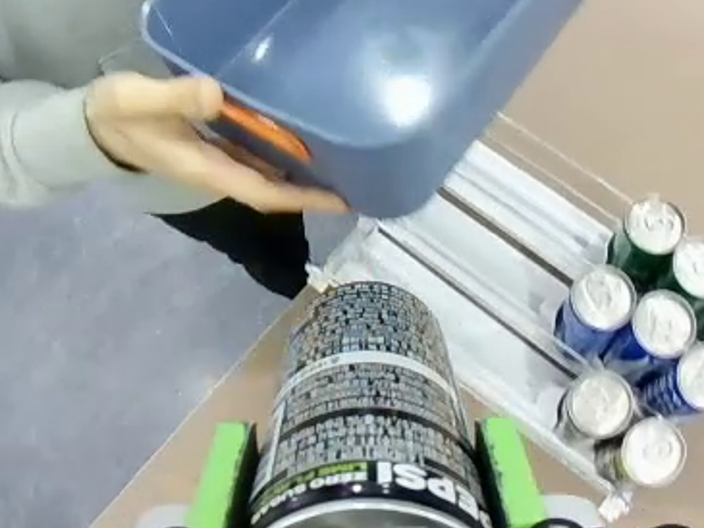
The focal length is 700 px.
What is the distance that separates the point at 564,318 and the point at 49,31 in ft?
1.590

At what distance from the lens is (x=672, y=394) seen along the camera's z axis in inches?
19.57

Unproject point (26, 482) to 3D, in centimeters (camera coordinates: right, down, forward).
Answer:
(-84.1, 57.0, 160.0)

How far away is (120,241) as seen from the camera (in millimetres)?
1791

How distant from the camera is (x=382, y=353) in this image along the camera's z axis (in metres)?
0.153

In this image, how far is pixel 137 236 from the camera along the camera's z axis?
1789mm

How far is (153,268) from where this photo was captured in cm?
175.1

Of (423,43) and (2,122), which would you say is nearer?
(2,122)

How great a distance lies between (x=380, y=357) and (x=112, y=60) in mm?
493

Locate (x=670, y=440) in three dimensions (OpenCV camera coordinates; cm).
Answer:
(24.3, 13.7, 48.4)

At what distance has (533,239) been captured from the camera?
2.231 ft

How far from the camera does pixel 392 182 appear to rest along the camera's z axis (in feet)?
1.321

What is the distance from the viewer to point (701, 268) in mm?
507

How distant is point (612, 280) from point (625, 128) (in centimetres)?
26.9

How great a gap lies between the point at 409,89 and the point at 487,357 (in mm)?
284

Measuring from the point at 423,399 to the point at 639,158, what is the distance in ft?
2.124

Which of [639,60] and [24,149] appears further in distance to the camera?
[639,60]

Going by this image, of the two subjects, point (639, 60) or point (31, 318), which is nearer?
point (639, 60)

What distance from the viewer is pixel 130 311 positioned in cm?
171.8

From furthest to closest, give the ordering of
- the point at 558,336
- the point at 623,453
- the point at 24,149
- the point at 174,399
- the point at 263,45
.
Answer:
the point at 174,399 > the point at 558,336 > the point at 263,45 > the point at 623,453 > the point at 24,149

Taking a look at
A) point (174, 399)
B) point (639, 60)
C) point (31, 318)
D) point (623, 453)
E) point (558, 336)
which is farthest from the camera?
point (31, 318)

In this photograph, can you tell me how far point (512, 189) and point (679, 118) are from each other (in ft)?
0.714

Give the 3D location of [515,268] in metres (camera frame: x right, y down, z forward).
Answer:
(0.162, 0.005, 0.673)
